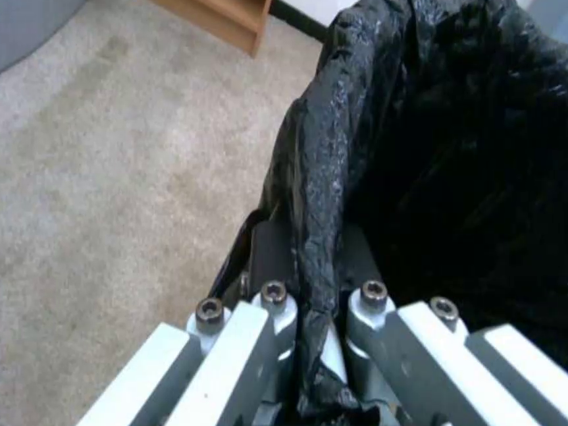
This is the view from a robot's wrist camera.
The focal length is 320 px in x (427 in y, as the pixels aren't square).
### Camera-to-point at column 89, row 33 range (m)?
0.679 metres.

### How much more distant than the point at column 65, row 237 is the point at column 54, row 3 (m)?
0.184 metres.

### What's the spatial distance between the point at column 529, row 121 and the point at column 45, row 319 (m)?
0.467 metres.

### Report the depth value at the point at column 45, row 319. (in m)
0.359 metres.

### Give the depth of the point at column 529, row 121 relative to the camera. (in m)
0.184 metres.

### Determine whether the point at column 5, row 389 or the point at column 526, row 27 is closer to the camera.
The point at column 526, row 27.

### Distance of the point at column 65, row 237 relative to the point at column 89, row 33 (m)?
0.427 metres.

